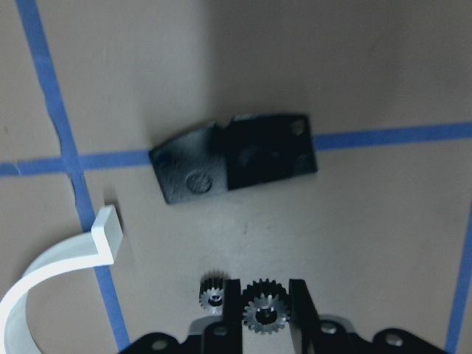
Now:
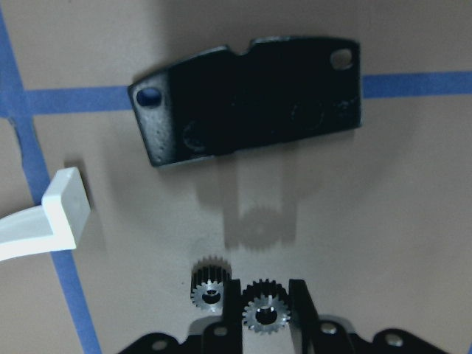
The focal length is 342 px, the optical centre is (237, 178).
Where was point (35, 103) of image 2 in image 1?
[85, 163]
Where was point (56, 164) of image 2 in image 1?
[99, 203]
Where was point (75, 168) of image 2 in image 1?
[112, 206]
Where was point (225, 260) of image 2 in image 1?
[226, 273]
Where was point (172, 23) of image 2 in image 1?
[178, 107]
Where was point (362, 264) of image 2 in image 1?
[334, 275]
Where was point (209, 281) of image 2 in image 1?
[213, 288]
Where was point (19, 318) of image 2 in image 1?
[70, 318]
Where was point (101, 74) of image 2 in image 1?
[130, 142]
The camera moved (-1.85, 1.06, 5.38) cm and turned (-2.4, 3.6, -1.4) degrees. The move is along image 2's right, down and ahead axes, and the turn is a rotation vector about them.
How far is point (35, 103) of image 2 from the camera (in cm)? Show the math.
In image 1: (85, 163)
Lens distortion: small
Without the rotation = (85, 163) rotated by (2.4, -3.6, 1.4) degrees = (59, 144)
Parallax in y = 144 - 103 = 41 px
Pixels from centre = 144 - 178 = -34 px
Depth = (focal length · move down - pixels from centre · move ahead) / parallax = (342 · 1.06 - (-34) · 5.38) / 41 = (362.52 - (-182.92)) / 41 = 545.44 / 41 = 13.3 cm
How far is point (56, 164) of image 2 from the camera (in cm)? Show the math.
In image 1: (99, 203)
Lens distortion: small
Without the rotation = (99, 203) rotated by (2.4, -3.6, 1.4) degrees = (73, 185)
Parallax in y = 185 - 164 = 21 px
Pixels from centre = 185 - 178 = 7 px
Depth = (focal length · move down - pixels from centre · move ahead) / parallax = (342 · 1.06 - 7 · 5.38) / 21 = (362.52 - 37.66) / 21 = 324.86 / 21 = 15.5 cm
